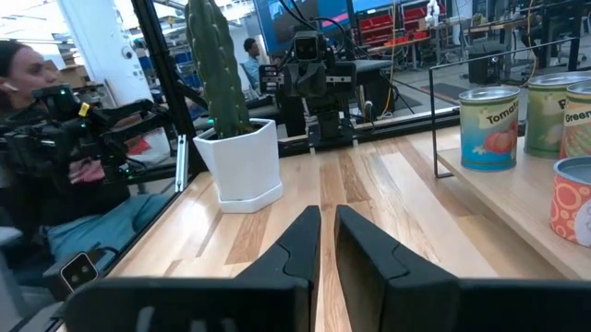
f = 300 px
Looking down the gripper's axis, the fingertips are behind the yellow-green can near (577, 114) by 21.7 centimetres.
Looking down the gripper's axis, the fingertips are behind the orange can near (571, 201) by 12.5 centimetres.
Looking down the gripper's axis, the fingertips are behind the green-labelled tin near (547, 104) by 28.4 centimetres.
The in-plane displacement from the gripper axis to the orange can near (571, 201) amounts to 21.5 centimetres to the right and 5.6 centimetres down.
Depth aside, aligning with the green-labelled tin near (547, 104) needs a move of 30.3 centimetres to the right and 0.0 centimetres up.
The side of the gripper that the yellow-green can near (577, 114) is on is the right.
